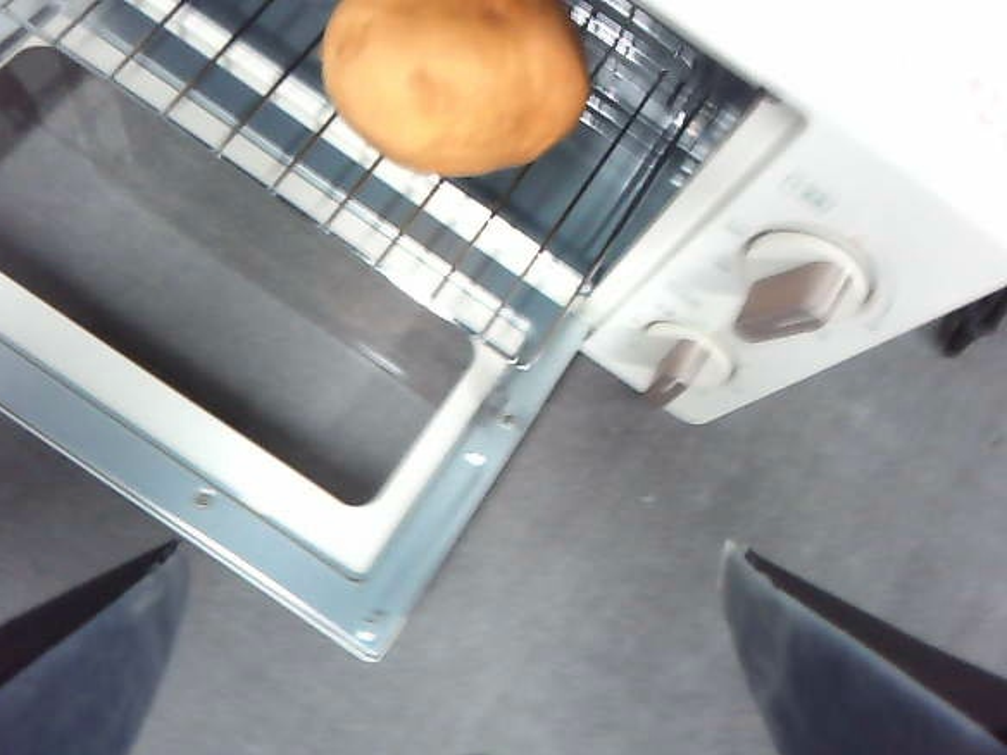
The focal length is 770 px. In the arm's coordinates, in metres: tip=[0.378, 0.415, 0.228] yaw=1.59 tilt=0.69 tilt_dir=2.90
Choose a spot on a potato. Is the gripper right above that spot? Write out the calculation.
Potato: at (456, 78)
Spot straight below the gripper: (374, 603)
Error right in the picture ≈ 0.007 m
Error up in the picture ≈ 0.144 m
Picture right, in the arm's axes = (cos(yaw), sin(yaw)) = (cos(1.59), sin(1.59)) = (-0.019, 1.000)
Picture up, in the arm's axes = (-sin(yaw), cos(yaw)) = (-1.000, -0.019)
Move = error right × picture right + error up × picture up = 0.007 × (-0.019, 1.000) + 0.144 × (-1.000, -0.019) = (-0.144, 0.004) m
New position = tip + move = (0.378, 0.415) + (-0.144, 0.004) = (0.234, 0.419) m
Length of the move = √((-0.144)² + 0.004²) = 0.144 m
Lined up (within 0.02 m)? 0.144 ≥ 0.02, so no
